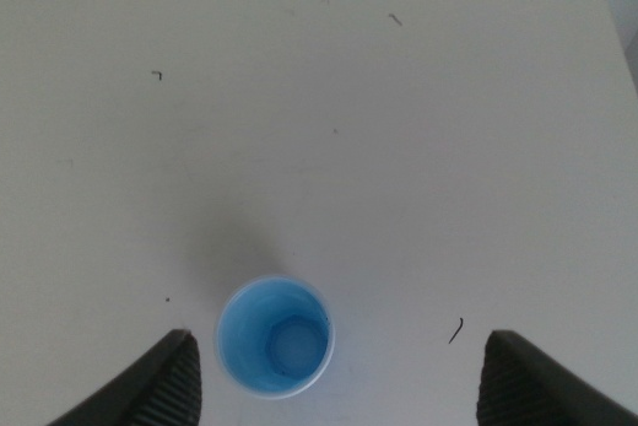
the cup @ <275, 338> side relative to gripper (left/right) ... left
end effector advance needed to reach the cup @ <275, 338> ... 24 cm
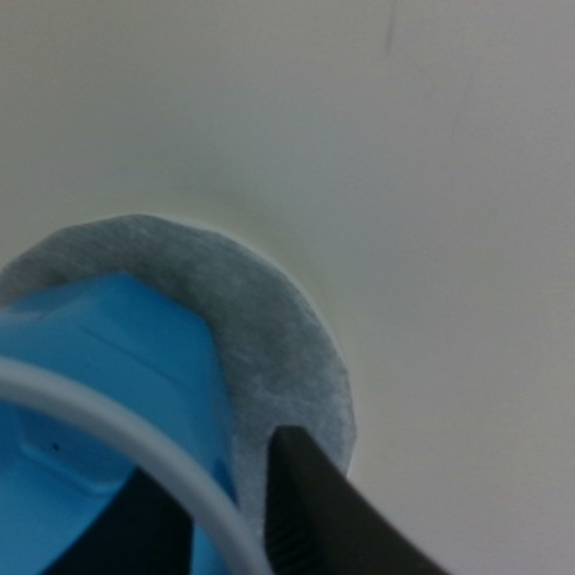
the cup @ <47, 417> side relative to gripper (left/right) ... left
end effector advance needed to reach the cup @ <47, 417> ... 4 cm
